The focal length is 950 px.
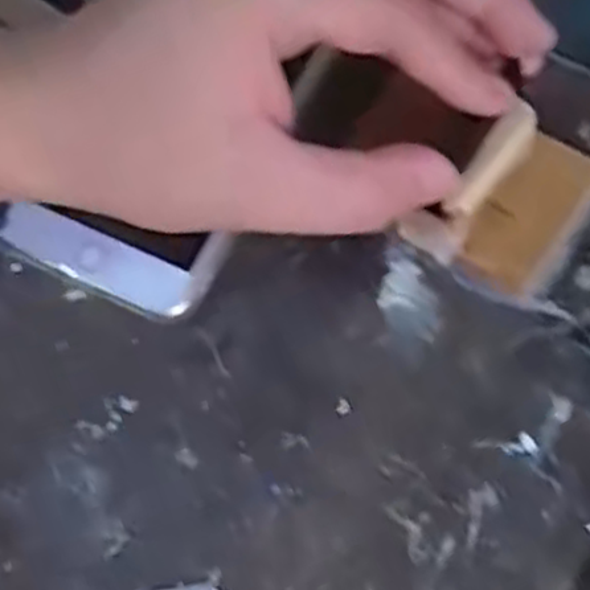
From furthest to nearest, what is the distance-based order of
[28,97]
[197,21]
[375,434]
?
[375,434], [28,97], [197,21]

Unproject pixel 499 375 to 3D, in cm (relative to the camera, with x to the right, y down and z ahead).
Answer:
(7.0, 2.7, 31.9)

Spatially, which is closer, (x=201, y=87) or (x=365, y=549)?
(x=201, y=87)

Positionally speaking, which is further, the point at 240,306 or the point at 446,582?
the point at 240,306

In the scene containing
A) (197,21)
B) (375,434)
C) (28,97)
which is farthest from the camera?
(375,434)

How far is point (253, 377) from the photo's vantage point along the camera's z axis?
0.327 metres

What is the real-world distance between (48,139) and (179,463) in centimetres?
11.1

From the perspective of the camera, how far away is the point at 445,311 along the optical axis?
1.081ft

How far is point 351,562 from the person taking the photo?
0.300 meters

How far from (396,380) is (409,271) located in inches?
1.56

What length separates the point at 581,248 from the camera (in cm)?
32.9

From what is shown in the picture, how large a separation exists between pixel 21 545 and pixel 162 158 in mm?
138

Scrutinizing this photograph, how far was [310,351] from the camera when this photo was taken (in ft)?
1.073

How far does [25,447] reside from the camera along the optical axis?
1.070 ft

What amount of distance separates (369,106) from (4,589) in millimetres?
207

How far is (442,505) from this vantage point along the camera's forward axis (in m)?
0.303

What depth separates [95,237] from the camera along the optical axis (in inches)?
13.41

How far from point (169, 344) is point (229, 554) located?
0.075 m

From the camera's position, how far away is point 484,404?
31.5 centimetres

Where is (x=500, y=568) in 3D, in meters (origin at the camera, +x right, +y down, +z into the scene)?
(0.066, 0.088, 0.294)

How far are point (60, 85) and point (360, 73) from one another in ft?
0.349

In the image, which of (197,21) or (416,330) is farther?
(416,330)

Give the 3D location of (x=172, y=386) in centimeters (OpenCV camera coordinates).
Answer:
(-4.1, 3.2, 32.9)
